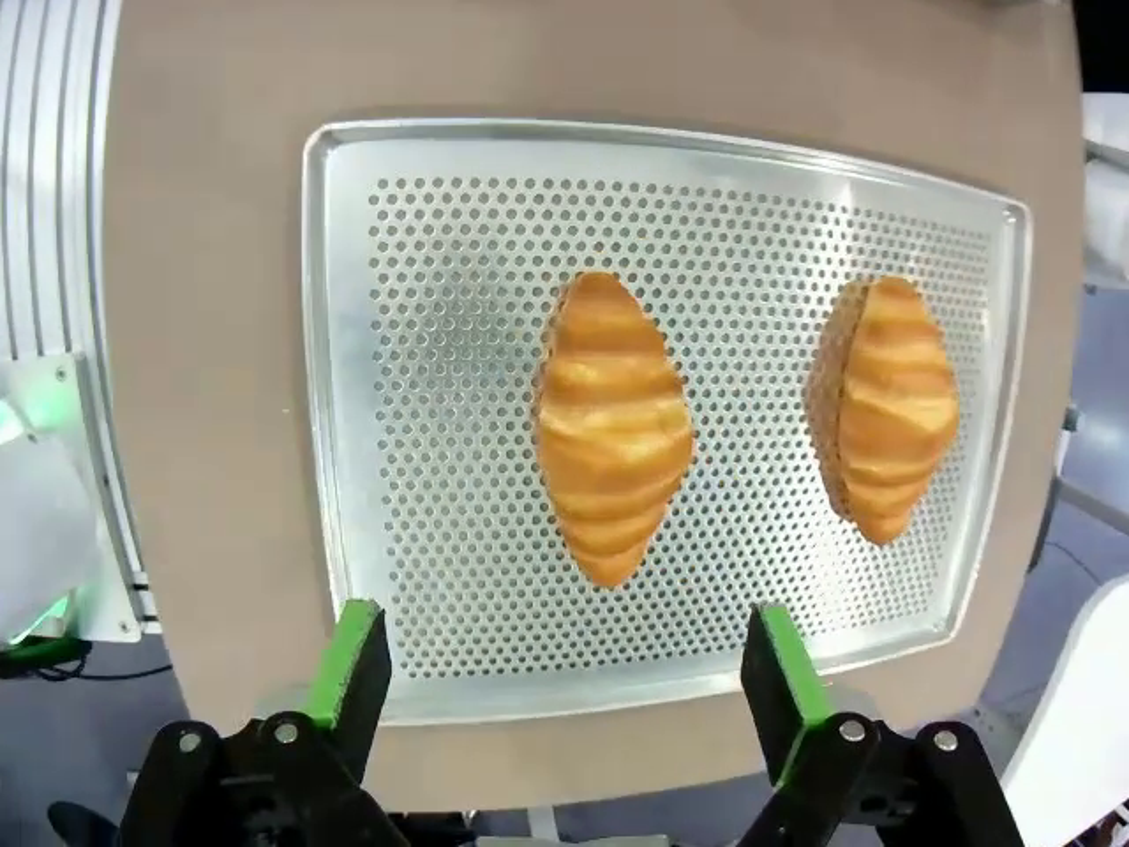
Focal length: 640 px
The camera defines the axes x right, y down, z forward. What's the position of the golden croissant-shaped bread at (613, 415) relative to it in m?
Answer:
[0.019, -0.008, 0.260]
